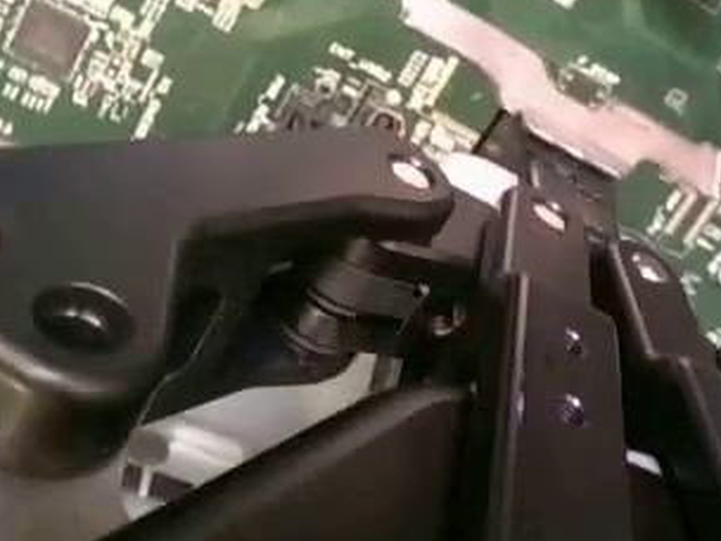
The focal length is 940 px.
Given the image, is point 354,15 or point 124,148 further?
point 354,15

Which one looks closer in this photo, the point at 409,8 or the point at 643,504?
the point at 643,504

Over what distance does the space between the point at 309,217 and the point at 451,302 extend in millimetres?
26

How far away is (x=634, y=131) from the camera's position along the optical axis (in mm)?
189

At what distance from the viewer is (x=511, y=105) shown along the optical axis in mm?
183

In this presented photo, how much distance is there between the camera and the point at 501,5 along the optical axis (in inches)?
6.93

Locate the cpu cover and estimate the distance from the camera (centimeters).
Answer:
(532, 86), 18.2 centimeters

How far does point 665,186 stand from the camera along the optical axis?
19.5 centimetres

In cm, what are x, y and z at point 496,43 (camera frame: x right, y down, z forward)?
(2.7, -4.4, 17.9)

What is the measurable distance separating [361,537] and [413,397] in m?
0.019

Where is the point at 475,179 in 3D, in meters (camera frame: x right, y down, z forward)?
(0.017, -0.013, 0.136)

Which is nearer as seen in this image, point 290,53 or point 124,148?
point 124,148

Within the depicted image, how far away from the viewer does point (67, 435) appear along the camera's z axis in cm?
6.9

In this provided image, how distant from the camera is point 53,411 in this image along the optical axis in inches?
2.64

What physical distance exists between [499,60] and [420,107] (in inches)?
0.71

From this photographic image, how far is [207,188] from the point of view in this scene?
0.306 feet

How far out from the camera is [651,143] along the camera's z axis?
19.0cm

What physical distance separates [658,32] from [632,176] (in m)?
0.032
